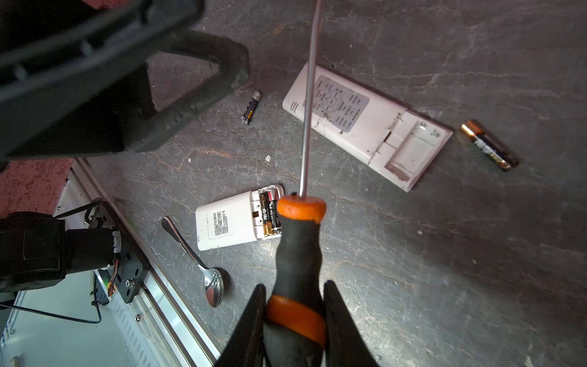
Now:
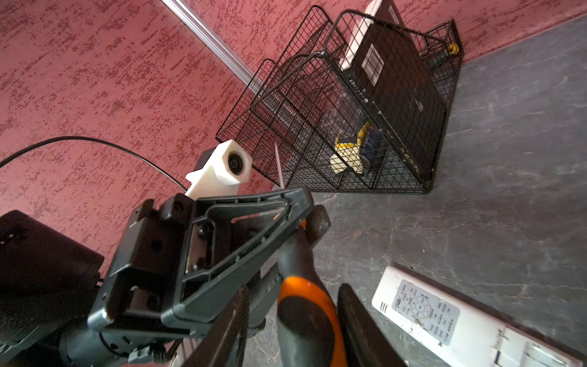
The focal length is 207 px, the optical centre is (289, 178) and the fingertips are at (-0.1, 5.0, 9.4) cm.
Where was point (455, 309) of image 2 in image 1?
[365, 99]
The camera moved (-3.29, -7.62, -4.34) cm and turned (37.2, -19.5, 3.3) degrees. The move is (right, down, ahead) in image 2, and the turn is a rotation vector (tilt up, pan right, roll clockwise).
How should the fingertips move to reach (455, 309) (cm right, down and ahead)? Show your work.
In image 1: (365, 99)
Lens distortion: small, but non-square pixels can throw off triangulation
Depth ≈ 20.4 cm
Right of the camera ≈ 16.4 cm
Down from the camera ≈ 12.2 cm
From the fingertips = (right, down, depth) − fingertips = (16.4, 12.2, 20.4) − (-0.1, 5.0, 9.4) = (16.5, 7.2, 11.0) cm
Would closing now pinch that exact spot? no
